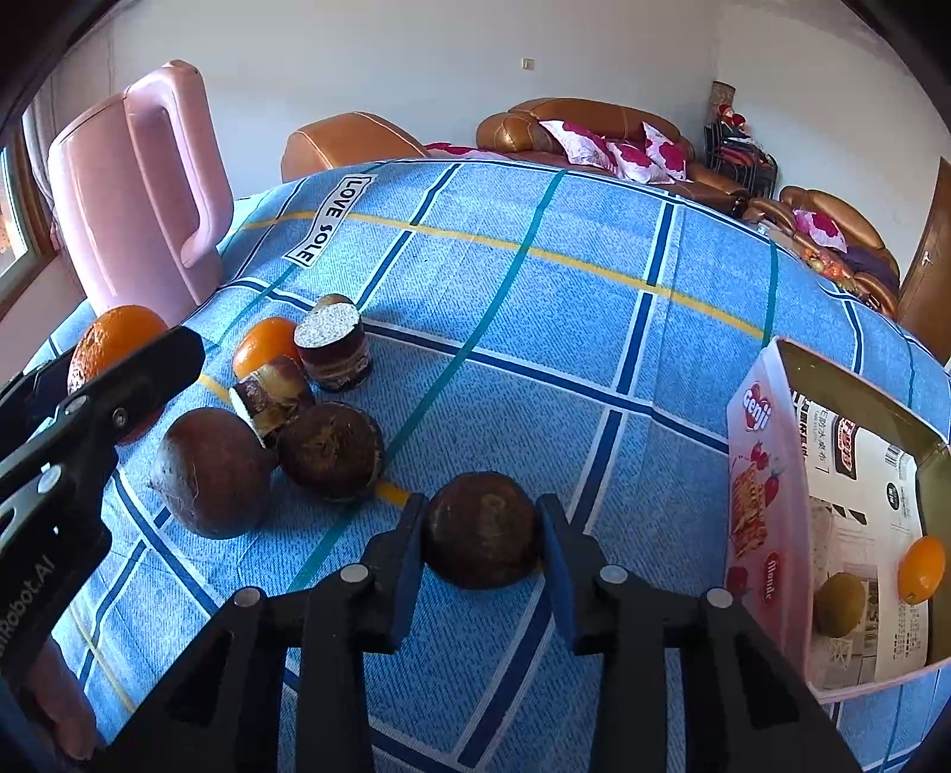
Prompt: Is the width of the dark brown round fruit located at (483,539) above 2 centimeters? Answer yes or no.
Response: Yes.

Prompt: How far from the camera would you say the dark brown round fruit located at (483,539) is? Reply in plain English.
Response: 9.8 centimeters from the camera.

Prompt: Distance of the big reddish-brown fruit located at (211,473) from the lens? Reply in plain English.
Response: Looks like 9.1 centimeters.

